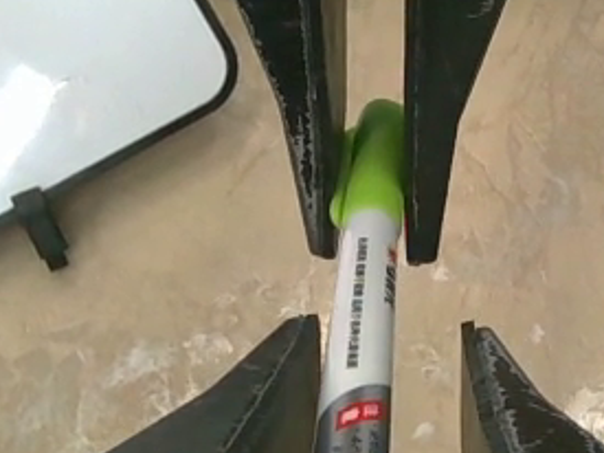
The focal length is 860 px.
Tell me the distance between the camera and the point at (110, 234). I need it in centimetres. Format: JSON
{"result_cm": 43.2}
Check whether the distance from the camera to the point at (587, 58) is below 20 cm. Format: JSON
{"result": false}
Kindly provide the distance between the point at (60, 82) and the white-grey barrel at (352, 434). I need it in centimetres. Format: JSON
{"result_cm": 32.7}
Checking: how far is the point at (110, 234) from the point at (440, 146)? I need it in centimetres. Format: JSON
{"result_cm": 30.1}
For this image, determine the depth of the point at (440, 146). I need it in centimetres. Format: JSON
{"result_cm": 15.5}
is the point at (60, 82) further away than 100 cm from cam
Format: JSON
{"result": false}
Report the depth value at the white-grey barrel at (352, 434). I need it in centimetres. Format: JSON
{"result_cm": 11.5}
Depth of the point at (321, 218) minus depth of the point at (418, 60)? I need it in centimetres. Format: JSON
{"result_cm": 2.5}
